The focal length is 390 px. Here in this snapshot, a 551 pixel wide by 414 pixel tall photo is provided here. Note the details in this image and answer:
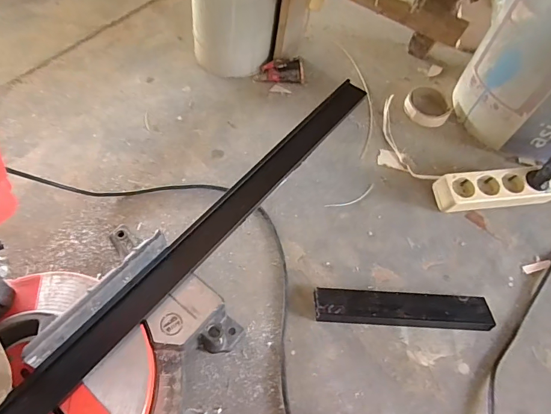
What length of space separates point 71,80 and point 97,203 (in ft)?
1.056

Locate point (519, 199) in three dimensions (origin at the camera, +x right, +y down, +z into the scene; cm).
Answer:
(40.1, -1.2, 71.7)

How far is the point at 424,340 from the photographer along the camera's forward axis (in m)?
0.595

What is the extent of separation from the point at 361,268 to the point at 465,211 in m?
0.216

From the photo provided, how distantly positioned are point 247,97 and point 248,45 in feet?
0.329

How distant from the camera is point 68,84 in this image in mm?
769

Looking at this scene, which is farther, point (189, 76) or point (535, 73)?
point (189, 76)

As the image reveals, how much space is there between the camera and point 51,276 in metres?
0.485

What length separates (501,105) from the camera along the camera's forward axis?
2.488ft

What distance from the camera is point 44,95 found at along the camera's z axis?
0.744 meters

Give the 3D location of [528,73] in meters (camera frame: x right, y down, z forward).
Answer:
(0.403, -0.217, 0.697)

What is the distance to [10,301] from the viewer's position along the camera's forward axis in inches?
17.63

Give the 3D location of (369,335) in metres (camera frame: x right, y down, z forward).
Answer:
(0.130, 0.184, 0.586)

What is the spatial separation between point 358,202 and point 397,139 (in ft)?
0.583

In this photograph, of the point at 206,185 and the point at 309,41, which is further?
the point at 309,41

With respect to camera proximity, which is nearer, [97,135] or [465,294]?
[465,294]

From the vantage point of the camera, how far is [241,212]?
1.864 ft

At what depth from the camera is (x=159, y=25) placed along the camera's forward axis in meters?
0.906

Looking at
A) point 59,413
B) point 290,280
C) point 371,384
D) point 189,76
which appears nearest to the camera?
point 59,413

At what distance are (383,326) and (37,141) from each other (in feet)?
2.219

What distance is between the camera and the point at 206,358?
1.736ft

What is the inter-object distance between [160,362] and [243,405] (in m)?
0.124

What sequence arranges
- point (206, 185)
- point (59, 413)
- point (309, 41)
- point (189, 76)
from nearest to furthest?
point (59, 413), point (206, 185), point (189, 76), point (309, 41)
